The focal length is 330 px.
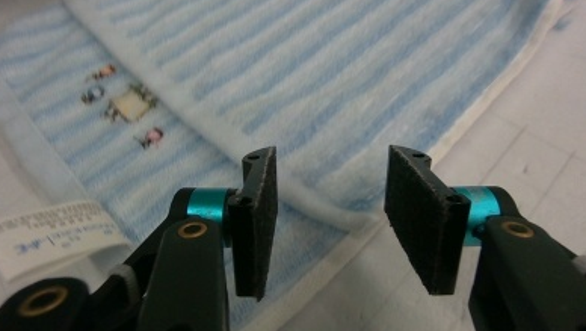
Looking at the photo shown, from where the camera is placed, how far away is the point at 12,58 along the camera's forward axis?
7.88 inches

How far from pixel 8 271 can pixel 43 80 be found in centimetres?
13.5

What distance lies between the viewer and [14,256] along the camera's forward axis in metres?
0.097

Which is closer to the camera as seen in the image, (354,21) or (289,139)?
(289,139)

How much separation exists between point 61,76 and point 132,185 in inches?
3.83

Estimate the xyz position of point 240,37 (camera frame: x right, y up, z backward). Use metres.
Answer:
(-0.030, 0.075, -0.190)

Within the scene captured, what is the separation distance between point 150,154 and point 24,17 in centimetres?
16.9

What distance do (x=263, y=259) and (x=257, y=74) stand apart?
0.378ft

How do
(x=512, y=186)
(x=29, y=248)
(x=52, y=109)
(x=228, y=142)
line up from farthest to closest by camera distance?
(x=52, y=109), (x=228, y=142), (x=512, y=186), (x=29, y=248)

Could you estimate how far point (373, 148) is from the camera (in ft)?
0.458

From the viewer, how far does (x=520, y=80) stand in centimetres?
15.2

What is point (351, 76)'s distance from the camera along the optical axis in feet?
0.538

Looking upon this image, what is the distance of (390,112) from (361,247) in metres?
0.065

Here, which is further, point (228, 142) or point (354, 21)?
point (354, 21)

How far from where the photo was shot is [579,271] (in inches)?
1.98

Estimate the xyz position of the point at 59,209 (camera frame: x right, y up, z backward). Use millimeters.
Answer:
(-81, -15, -115)

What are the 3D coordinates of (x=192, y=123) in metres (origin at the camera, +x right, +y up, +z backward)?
(-0.048, 0.020, -0.158)

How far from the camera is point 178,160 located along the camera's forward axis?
0.479 ft

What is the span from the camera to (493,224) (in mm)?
61

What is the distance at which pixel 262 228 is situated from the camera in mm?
79

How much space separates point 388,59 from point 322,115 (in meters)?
0.050

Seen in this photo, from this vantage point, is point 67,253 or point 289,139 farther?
point 289,139

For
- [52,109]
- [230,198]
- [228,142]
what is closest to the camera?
[230,198]
